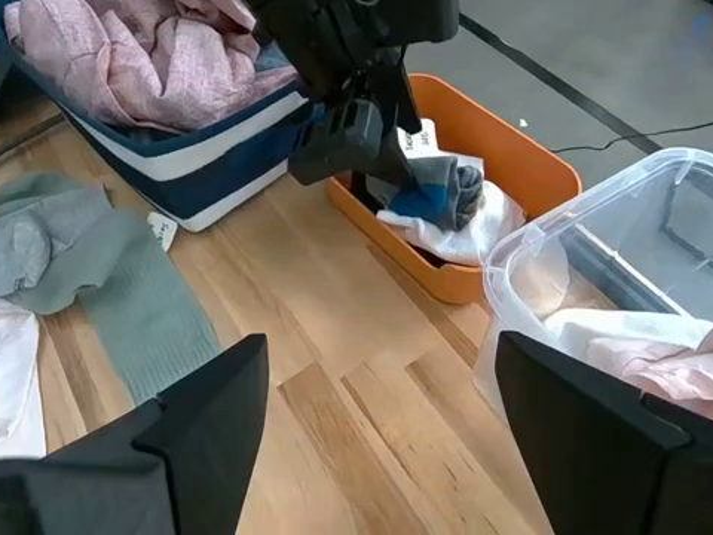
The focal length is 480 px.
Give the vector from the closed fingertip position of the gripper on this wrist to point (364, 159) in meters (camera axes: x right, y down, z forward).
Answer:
(-0.003, -0.079, 0.158)

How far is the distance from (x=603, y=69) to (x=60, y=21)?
2.144 meters

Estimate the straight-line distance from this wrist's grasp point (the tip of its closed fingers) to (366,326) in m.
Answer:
0.293

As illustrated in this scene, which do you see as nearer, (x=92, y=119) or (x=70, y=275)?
(x=92, y=119)

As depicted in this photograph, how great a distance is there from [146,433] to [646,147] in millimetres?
2030

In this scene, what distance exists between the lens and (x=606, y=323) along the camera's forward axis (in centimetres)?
35.4

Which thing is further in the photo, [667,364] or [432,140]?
[432,140]

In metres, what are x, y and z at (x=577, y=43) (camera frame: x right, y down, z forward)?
(0.951, -0.965, 2.087)

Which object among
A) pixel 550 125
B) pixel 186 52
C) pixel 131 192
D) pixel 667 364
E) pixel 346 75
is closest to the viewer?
pixel 667 364

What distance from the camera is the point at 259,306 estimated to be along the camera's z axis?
1.343 feet

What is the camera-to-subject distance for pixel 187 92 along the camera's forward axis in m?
0.363

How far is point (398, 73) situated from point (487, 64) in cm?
186.2

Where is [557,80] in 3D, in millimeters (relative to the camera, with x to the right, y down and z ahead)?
(808, -750, 1945)

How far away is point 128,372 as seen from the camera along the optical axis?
1.213 ft

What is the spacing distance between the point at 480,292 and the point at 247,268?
203 millimetres

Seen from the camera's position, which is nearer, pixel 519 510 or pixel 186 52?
pixel 519 510

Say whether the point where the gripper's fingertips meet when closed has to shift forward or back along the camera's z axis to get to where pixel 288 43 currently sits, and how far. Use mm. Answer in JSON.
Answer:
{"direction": "forward", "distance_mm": 172}

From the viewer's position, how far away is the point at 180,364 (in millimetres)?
369

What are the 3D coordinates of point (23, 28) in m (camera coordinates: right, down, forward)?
(-0.269, -0.192, 0.377)

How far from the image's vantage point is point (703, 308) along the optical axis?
0.364 m

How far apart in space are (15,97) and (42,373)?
363mm

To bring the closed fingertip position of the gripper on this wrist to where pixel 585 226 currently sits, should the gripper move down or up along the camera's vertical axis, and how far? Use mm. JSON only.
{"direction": "up", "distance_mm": 44}

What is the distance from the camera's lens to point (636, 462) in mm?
64

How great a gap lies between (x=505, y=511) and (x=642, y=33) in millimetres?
2458

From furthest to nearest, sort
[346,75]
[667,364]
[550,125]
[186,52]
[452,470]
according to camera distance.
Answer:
[550,125] → [186,52] → [452,470] → [346,75] → [667,364]

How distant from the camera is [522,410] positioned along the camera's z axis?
9.4 centimetres

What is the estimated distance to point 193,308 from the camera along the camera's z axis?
402 millimetres
